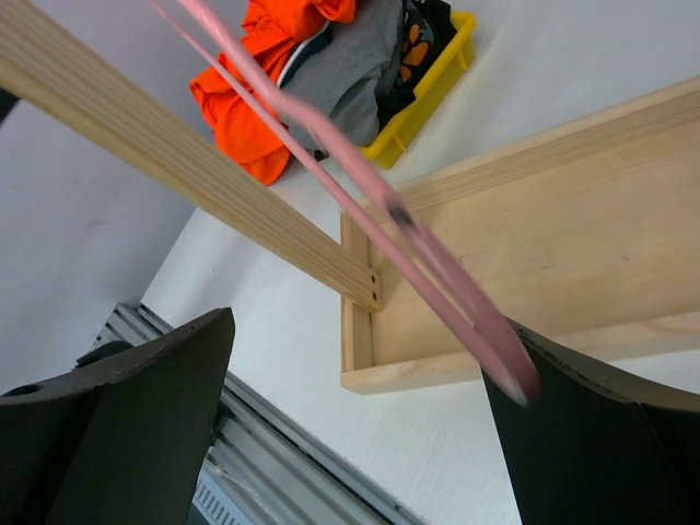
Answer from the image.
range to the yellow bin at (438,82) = 21.9 in
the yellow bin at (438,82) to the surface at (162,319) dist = 22.6 in
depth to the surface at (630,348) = 12.4 in
